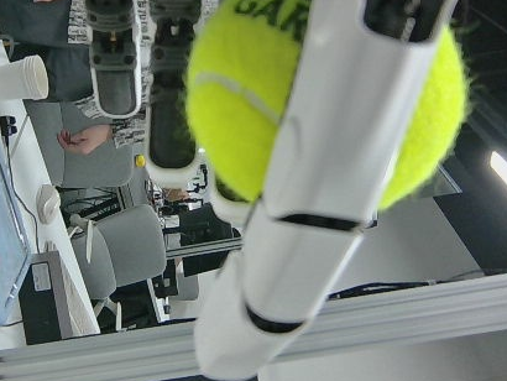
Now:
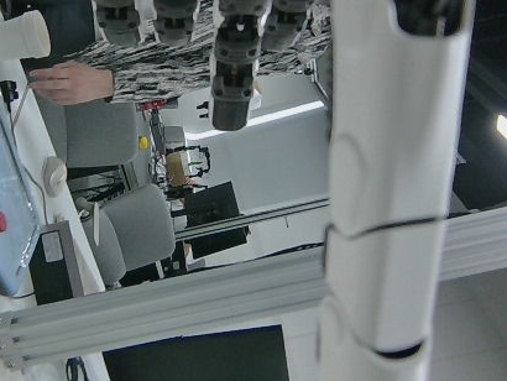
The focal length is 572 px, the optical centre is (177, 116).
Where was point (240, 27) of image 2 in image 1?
moved
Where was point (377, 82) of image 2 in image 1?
moved
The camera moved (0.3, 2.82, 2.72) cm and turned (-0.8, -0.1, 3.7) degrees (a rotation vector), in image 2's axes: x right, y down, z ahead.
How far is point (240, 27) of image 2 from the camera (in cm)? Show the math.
Same point in image 1: it moved, so can't triangulate
Estimated depth ~ 19.6 cm
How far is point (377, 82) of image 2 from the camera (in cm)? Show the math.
Same point in image 1: it moved, so can't triangulate
Estimated depth ~ 8.0 cm
